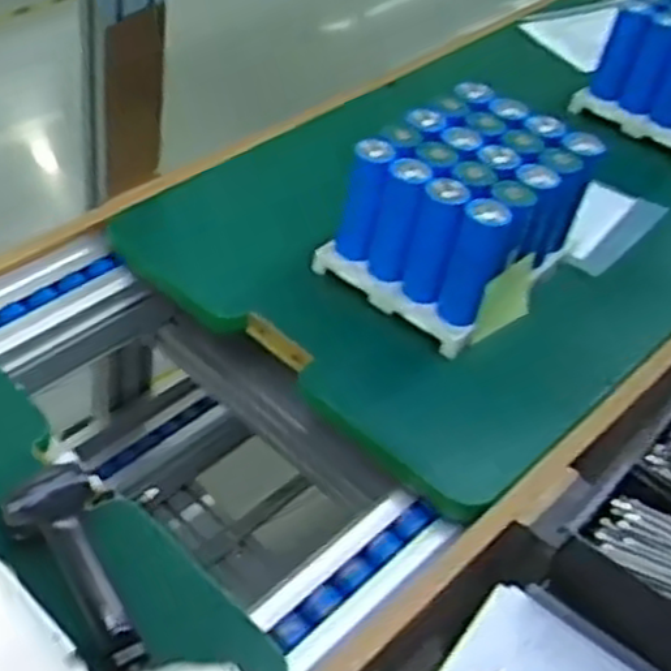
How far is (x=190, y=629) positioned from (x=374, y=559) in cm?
17.4

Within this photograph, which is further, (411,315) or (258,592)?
(258,592)

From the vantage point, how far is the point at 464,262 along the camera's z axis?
34.74 inches

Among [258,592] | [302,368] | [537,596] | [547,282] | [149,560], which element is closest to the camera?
[149,560]

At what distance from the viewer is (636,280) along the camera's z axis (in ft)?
3.445

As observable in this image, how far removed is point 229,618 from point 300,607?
0.076 metres

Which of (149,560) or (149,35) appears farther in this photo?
(149,35)

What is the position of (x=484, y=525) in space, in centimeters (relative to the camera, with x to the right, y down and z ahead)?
(12.1, 16.0, 82.7)

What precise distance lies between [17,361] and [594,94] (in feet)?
2.724

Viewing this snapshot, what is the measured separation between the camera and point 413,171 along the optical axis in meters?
0.886

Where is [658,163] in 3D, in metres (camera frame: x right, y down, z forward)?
(0.385, -0.210, 1.204)

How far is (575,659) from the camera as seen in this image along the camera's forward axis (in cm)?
74.7

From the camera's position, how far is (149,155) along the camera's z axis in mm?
1078

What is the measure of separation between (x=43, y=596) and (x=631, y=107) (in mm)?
947

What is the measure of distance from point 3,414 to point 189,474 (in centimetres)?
62.3

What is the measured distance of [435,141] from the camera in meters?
0.942

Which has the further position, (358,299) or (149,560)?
(358,299)

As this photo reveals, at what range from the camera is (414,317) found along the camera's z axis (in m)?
0.942

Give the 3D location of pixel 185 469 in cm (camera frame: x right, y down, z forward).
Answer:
(-22.5, 19.9, 138.8)

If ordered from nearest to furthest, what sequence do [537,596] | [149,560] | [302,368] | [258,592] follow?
1. [149,560]
2. [537,596]
3. [302,368]
4. [258,592]

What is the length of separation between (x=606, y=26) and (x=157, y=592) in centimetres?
99.2

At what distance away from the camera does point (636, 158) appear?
1203 mm

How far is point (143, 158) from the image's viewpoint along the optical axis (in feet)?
3.556
